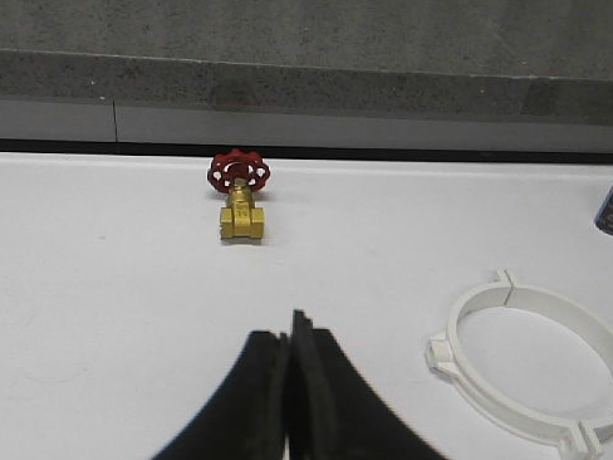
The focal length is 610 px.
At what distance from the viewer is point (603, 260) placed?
0.52m

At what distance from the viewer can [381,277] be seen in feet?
1.56

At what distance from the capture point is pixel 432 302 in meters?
0.46

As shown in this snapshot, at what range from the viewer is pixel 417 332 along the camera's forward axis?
1.435 ft

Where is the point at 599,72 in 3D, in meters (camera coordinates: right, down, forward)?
(0.273, -0.147, 0.587)

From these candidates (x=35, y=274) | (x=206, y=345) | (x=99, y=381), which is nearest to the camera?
(x=99, y=381)

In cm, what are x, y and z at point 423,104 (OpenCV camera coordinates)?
(10.6, -11.3, 56.0)

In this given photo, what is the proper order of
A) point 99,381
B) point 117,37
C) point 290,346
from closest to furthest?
point 290,346 → point 99,381 → point 117,37

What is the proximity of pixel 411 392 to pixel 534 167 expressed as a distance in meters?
0.33

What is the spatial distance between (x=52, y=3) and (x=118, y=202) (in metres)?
0.21

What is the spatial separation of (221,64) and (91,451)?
31.7 centimetres

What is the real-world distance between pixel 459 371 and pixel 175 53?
337 millimetres

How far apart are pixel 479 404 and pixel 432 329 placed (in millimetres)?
65

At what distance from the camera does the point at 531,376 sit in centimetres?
41.8

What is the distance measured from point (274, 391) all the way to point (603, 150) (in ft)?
2.10

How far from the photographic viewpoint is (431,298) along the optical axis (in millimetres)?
465

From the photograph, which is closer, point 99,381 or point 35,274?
point 99,381

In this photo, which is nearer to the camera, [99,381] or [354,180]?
[99,381]

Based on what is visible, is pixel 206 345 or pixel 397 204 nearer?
pixel 206 345

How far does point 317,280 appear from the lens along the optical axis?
0.47m

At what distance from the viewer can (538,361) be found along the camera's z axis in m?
0.43

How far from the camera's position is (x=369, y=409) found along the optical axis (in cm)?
8.8

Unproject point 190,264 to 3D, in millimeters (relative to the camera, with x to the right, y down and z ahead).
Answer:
(-88, 26, 462)
